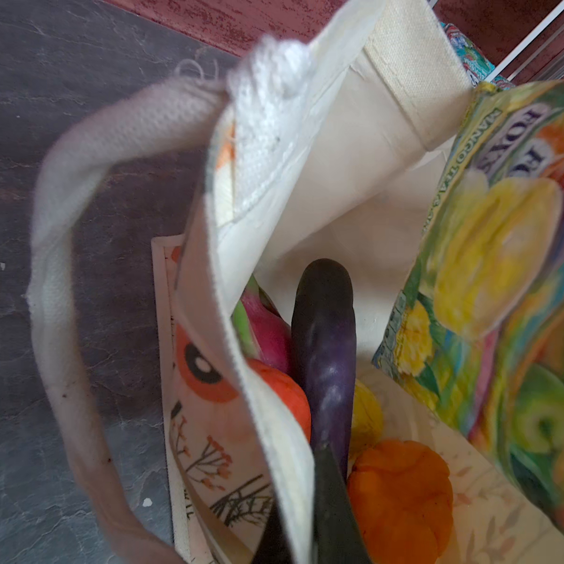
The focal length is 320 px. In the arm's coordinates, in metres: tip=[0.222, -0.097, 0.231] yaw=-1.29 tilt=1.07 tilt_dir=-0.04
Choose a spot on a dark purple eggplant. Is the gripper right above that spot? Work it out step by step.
Dark purple eggplant: pixel (325, 339)
Where the gripper would land: (171, 470)
Offset right in the image ≈ 0.062 m
Offset up in the image ≈ 0.073 m
Image right, in the arm's axes = (cos(yaw), sin(yaw)) = (cos(-1.29), sin(-1.29)) = (0.277, -0.961)
Image up, in the arm's axes = (-sin(yaw), cos(yaw)) = (0.961, 0.277)
Move = offset right × image right + offset up × image up = 0.062 × (0.277, -0.961) + 0.073 × (0.961, 0.277) = (0.087, -0.039) m
Goal = tip + move = (0.222, -0.097) + (0.087, -0.039) = (0.309, -0.136) m
Distance to move = √(0.087² + (-0.039)²) = 0.095 m
Lined up (within 0.02 m)? 0.095 ≥ 0.02, so no
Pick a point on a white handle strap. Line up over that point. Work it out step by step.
White handle strap: pixel (165, 120)
Where the gripper would land: (171, 470)
Offset right in the image ≈ -0.059 m
Offset up in the image ≈ 0.060 m
Image right, in the arm's axes = (cos(yaw), sin(yaw)) = (cos(-1.29), sin(-1.29)) = (0.277, -0.961)
Image up, in the arm's axes = (-sin(yaw), cos(yaw)) = (0.961, 0.277)
Move = offset right × image right + offset up × image up = -0.059 × (0.277, -0.961) + 0.060 × (0.961, 0.277) = (0.041, 0.073) m
Goal = tip + move = (0.222, -0.097) + (0.041, 0.073) = (0.263, -0.024) m
Distance to move = √(0.041² + 0.073²) = 0.084 m
Lined up before moving (within 0.02 m)? 0.084 ≥ 0.02, so no
